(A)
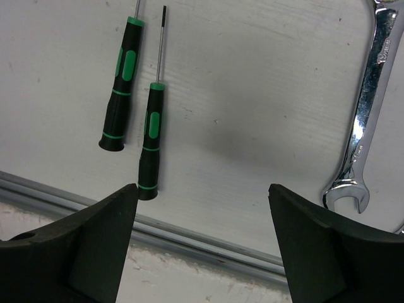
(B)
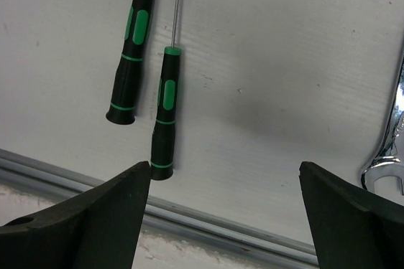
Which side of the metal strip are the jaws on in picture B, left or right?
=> Right.
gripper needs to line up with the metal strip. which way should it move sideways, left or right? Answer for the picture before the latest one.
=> Left.
